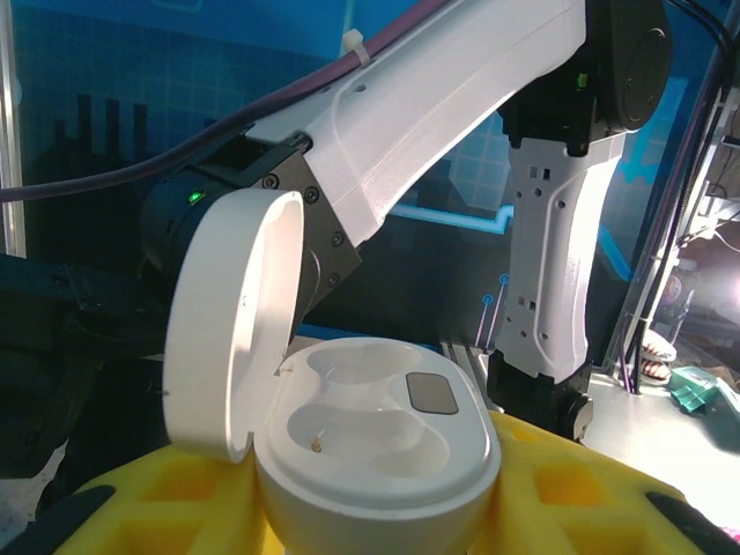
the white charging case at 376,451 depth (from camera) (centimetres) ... 7.7
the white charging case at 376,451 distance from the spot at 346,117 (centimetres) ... 14.0
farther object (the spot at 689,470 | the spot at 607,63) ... spot at 689,470
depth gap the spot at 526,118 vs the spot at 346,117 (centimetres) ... 12.6
